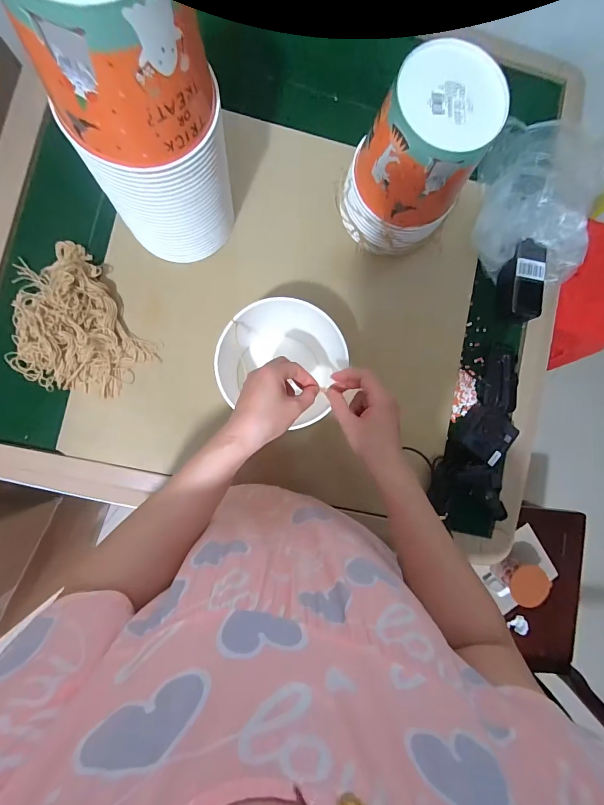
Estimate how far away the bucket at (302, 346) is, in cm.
50.4
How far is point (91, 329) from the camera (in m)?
0.494
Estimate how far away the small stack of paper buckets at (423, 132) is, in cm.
49.5
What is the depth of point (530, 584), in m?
0.843
